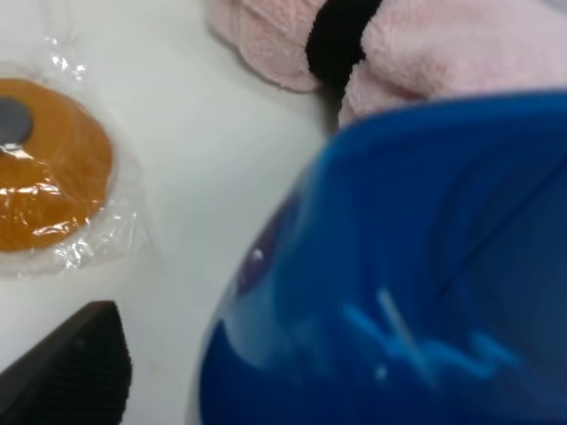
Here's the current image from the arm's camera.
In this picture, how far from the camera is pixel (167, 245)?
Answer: Maybe 22.6cm.
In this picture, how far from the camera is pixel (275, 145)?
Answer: Maybe 26.0cm.
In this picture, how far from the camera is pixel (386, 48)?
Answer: Maybe 19.2cm.
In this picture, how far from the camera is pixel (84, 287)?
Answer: Maybe 21.2cm.
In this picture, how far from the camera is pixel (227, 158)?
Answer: Maybe 25.4cm.
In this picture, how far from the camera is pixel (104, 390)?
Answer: Maybe 10.4cm.
